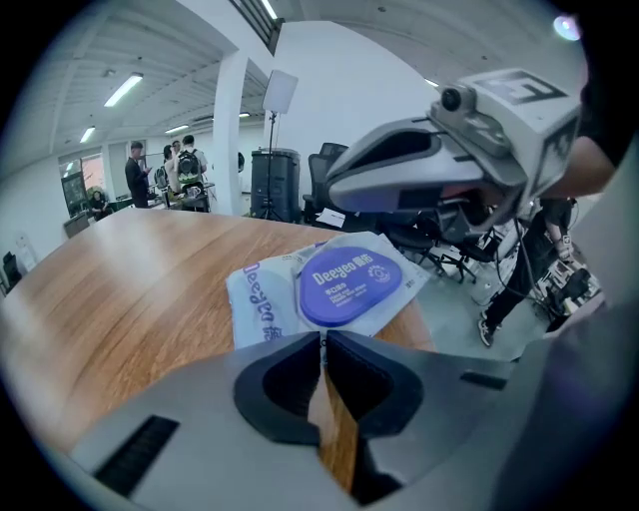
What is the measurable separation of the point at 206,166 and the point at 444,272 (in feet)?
13.220

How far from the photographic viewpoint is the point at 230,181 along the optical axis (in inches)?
63.85

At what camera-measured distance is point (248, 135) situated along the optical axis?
352.0cm

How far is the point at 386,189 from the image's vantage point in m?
0.080

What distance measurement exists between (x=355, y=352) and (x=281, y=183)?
1970mm

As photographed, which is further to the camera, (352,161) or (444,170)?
(352,161)

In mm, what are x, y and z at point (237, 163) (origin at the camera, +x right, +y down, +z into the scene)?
(-1122, -1219, 1651)

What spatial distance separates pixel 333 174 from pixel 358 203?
0.032 meters

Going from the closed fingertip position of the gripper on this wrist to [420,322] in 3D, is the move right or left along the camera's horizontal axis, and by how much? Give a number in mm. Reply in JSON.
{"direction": "right", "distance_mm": 96}

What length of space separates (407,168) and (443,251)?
103.76 inches

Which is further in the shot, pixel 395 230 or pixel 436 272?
pixel 436 272

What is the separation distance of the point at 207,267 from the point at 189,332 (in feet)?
0.297

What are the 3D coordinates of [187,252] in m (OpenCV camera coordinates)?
(-0.199, -0.005, 0.179)

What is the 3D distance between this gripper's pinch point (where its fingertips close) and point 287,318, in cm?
3.7

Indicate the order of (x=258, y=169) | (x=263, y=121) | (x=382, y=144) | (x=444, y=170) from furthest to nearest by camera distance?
(x=263, y=121) → (x=258, y=169) → (x=382, y=144) → (x=444, y=170)

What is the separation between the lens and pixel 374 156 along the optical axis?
0.360 ft

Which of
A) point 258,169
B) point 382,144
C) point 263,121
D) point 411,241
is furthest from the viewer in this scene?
point 263,121

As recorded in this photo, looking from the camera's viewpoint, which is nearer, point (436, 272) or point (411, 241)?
point (411, 241)

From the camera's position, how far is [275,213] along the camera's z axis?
72.96 inches

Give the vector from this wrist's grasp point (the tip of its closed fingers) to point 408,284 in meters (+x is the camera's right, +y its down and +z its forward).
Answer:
(0.089, -0.020, 0.045)

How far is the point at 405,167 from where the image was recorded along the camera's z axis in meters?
0.074

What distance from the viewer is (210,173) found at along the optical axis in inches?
104.80

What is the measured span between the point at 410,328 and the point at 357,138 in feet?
8.272

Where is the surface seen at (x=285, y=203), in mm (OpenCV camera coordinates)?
(-479, -674, 1850)

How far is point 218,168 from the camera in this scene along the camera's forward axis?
4.938ft

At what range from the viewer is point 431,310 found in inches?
48.13

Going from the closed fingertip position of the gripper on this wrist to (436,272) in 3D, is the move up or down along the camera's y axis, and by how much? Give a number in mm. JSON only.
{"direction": "down", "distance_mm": 182}
